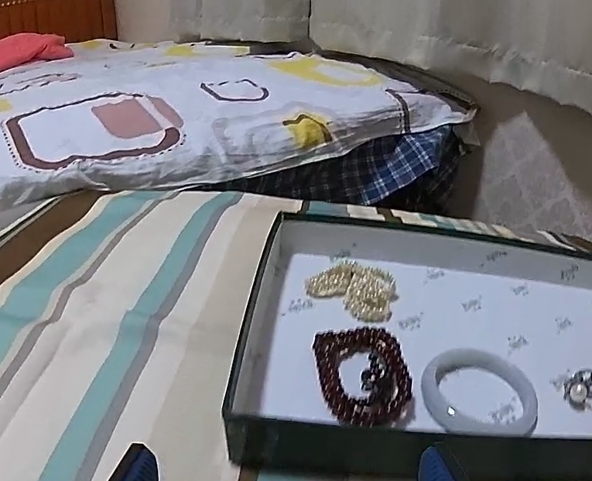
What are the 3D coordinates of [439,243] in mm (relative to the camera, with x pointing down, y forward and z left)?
(0, 364, -112)

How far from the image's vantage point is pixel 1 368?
23.7 cm

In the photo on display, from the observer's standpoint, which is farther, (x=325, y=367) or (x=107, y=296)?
(x=107, y=296)

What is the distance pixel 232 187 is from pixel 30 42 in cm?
170.2

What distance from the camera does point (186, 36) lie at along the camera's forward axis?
66.41 inches

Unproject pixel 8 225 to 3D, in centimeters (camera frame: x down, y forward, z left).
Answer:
(-2.8, 42.7, 29.2)

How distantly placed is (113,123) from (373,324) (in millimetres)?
534

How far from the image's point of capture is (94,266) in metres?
0.345

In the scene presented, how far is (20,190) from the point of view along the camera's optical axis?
1.633ft

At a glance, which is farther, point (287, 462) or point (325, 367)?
point (325, 367)

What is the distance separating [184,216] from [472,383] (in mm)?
287

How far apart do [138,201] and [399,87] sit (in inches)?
27.96

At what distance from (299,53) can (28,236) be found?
1108 millimetres

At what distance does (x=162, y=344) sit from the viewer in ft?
0.877

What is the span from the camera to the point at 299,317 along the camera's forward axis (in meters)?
0.302

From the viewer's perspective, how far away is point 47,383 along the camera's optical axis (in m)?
0.231

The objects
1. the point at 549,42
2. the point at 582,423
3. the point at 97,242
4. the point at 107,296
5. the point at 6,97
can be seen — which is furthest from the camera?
the point at 6,97

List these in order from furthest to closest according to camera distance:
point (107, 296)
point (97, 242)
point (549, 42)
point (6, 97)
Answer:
point (6, 97) → point (549, 42) → point (97, 242) → point (107, 296)

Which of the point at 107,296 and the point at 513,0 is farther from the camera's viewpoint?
the point at 513,0

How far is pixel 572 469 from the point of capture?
182 mm

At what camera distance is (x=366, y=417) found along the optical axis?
8.60 inches

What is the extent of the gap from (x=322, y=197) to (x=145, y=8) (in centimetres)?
189.5

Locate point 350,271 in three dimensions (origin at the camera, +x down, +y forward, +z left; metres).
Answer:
(0.021, 0.324, -0.037)
